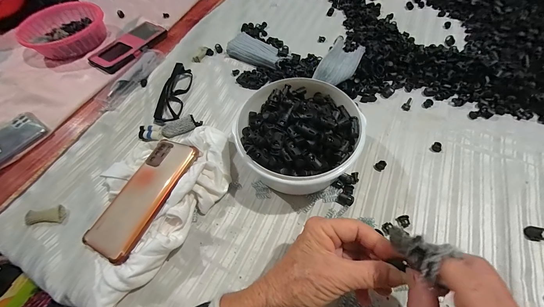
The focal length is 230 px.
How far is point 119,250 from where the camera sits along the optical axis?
0.25m

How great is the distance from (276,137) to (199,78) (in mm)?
278

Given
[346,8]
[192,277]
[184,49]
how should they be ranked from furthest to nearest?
[346,8], [184,49], [192,277]

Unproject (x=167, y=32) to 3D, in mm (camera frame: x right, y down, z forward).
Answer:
(-243, -281, 532)

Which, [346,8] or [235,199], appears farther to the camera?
[346,8]

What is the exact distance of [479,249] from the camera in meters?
0.27

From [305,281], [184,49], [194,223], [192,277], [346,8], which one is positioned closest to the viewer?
[305,281]

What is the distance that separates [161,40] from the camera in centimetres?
52.1

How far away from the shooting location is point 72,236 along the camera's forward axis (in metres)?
0.30

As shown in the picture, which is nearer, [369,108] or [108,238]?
[108,238]

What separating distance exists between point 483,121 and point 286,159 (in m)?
0.34

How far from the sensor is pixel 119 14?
1.957ft

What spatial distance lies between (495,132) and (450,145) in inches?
2.95

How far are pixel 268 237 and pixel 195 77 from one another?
339 mm

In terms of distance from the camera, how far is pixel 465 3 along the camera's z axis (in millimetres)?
491

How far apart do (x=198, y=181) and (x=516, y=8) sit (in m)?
0.68

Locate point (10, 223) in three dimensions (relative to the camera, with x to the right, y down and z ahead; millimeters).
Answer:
(-367, 98, 320)

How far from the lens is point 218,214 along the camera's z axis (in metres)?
0.31

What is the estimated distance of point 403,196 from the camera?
0.31 metres

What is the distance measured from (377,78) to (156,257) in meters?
0.43

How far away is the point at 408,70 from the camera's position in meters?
0.40

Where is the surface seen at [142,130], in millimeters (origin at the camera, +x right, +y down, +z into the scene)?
(-211, -37, 372)
